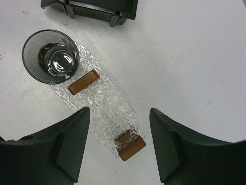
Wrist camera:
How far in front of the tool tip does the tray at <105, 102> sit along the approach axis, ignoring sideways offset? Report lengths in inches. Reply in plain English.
Looking down the gripper's axis, the fingertips are behind the tray at <105, 102> by 5.4in.
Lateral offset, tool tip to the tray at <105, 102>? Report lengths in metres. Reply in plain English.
The arm's lateral step to align the jaws with the tray at <105, 102> is 0.037m left.
